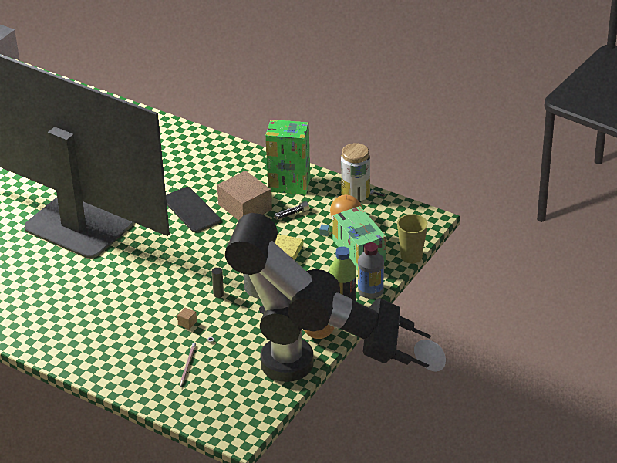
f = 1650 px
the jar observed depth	3.89 m
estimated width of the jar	0.07 m
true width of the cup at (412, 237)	0.06 m
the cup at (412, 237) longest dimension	0.11 m
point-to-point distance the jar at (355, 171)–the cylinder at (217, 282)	0.46 m
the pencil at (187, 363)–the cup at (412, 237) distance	0.59 m
